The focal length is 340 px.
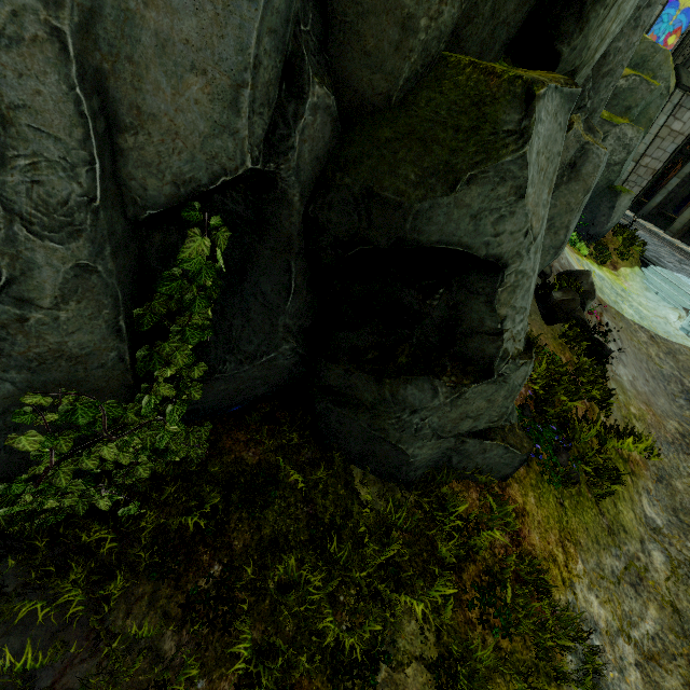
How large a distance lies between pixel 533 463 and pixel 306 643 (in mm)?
4200

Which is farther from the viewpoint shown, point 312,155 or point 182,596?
point 182,596

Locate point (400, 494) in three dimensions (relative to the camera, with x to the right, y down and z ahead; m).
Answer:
(0.69, 1.85, 4.27)

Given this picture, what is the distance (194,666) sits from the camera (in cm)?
315

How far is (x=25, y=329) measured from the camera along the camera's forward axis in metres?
2.30

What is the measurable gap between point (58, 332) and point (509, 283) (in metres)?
3.85

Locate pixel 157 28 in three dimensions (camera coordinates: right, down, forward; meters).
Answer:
(-0.99, -1.68, 1.83)

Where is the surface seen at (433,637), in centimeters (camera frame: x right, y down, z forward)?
(94, 311, 366)

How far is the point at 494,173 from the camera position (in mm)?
2648

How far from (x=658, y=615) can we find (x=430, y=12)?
8.14 m

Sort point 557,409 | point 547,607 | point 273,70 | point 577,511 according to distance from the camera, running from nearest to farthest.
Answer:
point 273,70, point 547,607, point 577,511, point 557,409

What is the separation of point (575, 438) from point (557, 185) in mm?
4333

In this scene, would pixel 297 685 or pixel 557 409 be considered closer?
pixel 297 685

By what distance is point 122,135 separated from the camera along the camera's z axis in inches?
82.7

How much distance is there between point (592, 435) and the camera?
6.01 metres

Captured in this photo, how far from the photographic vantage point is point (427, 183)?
2727 millimetres

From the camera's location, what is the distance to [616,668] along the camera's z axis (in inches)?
170

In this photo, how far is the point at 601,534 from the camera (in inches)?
219

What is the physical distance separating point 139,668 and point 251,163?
4440mm

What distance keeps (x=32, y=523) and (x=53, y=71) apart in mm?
3826

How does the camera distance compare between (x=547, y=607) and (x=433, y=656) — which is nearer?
(x=433, y=656)

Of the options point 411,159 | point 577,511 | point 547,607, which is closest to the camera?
point 411,159

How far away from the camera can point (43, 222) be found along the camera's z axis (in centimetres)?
202
